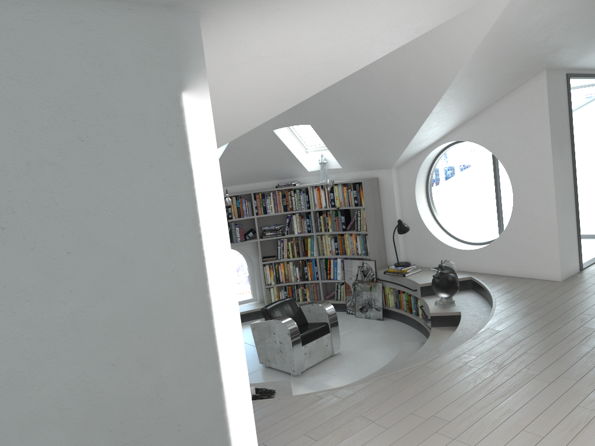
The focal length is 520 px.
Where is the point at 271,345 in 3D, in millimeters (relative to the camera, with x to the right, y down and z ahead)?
(-309, 1652, 6150)

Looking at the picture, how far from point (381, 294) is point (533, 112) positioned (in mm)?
3193

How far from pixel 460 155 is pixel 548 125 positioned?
1249 inches

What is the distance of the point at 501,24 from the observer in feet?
13.7

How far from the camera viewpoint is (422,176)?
746 centimetres

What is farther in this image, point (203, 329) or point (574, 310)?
point (574, 310)

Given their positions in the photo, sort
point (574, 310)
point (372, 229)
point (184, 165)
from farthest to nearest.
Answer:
point (372, 229)
point (574, 310)
point (184, 165)

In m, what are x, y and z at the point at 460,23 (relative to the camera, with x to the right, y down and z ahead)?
(1.34, -1.51, 4.23)

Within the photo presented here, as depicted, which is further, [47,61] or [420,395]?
[420,395]

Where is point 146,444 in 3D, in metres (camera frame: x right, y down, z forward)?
(-0.71, 1.12, 2.42)

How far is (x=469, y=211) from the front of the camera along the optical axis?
2598 cm

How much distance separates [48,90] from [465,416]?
3092 millimetres

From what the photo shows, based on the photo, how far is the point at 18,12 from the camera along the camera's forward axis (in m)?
2.08

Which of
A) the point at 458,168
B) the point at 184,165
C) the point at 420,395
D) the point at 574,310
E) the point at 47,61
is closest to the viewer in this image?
the point at 47,61

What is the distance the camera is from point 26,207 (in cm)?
210

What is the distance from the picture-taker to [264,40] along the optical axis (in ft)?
10.1

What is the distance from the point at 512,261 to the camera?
21.2ft

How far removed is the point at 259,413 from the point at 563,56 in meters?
4.82

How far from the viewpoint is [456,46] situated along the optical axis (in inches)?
177

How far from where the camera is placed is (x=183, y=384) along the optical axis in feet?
8.35

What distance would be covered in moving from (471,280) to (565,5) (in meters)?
3.56

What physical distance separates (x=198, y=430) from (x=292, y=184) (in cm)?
575

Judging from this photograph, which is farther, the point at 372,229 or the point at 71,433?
the point at 372,229
